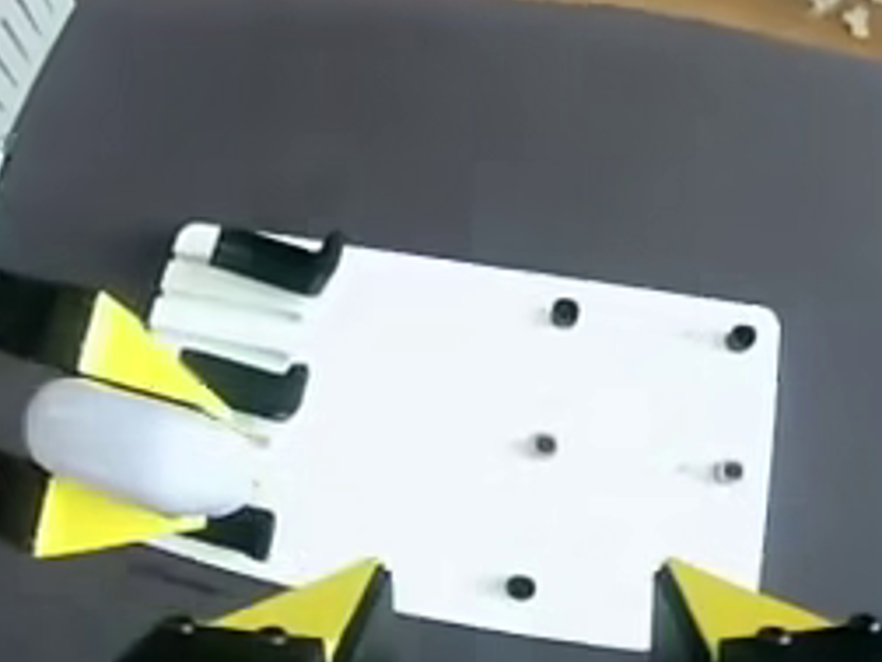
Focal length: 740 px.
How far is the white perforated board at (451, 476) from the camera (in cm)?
32.8
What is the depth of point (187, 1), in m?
0.413
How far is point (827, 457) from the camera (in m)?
0.317
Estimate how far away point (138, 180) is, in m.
0.363
